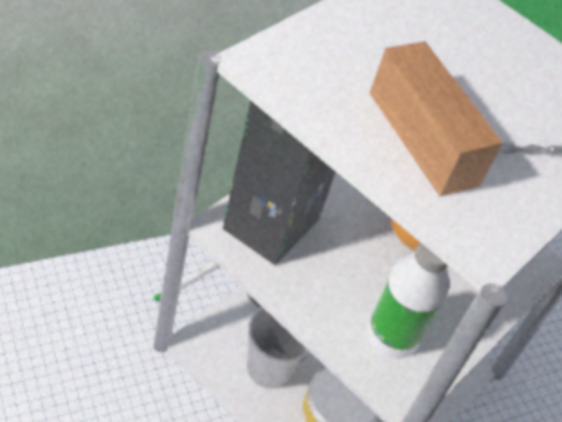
(1) distance from camera to the can seen at (x=335, y=410)? Reply in plain English.
Solution: The distance from the camera to the can seen at (x=335, y=410) is 103cm.
(2) distance from camera to the bottle seen at (x=407, y=303)? Reply in plain English.
Solution: The distance from the camera to the bottle seen at (x=407, y=303) is 80cm.
(3) distance from camera to the block seen at (x=435, y=118)? Reply in plain English.
Solution: The distance from the camera to the block seen at (x=435, y=118) is 68cm.
(4) distance from camera to the point at (x=35, y=65)? Reply in plain English.
Solution: The distance from the camera to the point at (x=35, y=65) is 124cm.
